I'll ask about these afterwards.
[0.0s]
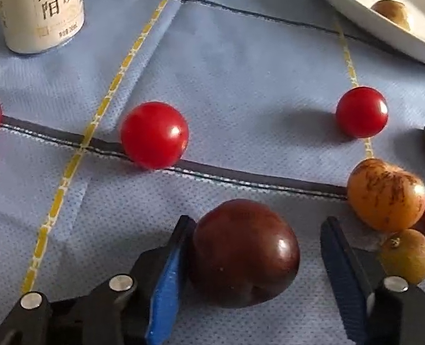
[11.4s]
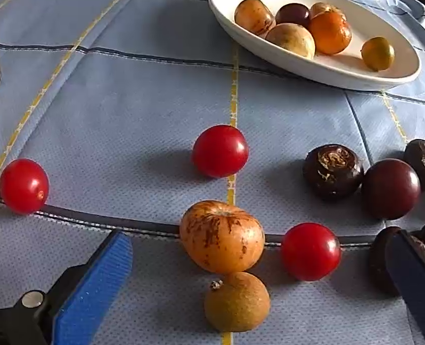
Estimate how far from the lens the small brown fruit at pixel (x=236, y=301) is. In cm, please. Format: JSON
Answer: {"value_cm": 12.3}
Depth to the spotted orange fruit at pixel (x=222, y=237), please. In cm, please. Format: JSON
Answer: {"value_cm": 13.1}
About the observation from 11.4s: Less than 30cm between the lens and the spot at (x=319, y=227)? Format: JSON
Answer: {"value": true}
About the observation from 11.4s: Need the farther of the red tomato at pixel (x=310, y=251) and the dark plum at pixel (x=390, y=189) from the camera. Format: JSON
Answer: {"value": "dark plum"}
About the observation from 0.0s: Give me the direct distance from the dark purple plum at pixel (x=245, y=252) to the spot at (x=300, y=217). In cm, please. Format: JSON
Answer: {"value_cm": 5.5}
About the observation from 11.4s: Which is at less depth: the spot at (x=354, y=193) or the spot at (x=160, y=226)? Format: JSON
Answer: {"value": "spot at (x=160, y=226)"}
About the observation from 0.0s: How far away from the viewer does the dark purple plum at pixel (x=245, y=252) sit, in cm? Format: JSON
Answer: {"value_cm": 9.5}
